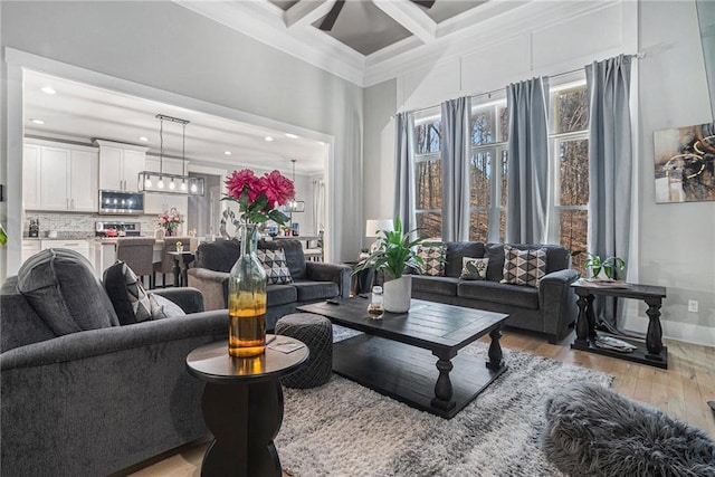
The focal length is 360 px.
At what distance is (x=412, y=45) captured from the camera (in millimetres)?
5047

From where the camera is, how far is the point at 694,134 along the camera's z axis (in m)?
3.25

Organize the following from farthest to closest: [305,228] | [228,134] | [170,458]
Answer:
1. [305,228]
2. [228,134]
3. [170,458]

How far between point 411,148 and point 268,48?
2.36 metres

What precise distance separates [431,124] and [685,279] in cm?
351

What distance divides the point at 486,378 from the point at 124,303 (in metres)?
2.21

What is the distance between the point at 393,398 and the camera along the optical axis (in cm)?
217

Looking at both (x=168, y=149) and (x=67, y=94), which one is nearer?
(x=67, y=94)

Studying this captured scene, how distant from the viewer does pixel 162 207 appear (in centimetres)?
789

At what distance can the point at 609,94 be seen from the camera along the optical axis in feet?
11.9

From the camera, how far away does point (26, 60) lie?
9.33 feet

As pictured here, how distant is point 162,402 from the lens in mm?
1534

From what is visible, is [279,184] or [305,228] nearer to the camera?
[279,184]

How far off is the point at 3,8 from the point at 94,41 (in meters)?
0.58

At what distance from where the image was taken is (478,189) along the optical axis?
484 cm

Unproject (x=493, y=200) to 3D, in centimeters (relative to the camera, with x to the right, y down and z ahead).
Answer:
(179, -50, 470)

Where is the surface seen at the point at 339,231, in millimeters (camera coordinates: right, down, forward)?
(-291, -106, 5617)

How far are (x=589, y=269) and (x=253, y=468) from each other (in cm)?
383

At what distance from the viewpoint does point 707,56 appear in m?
2.36

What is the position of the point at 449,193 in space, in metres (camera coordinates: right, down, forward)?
(1.26, -0.61, 4.87)

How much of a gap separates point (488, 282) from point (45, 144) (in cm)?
788

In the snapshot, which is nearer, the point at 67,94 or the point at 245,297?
the point at 245,297

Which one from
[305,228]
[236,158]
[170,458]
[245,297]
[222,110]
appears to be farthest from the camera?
[305,228]
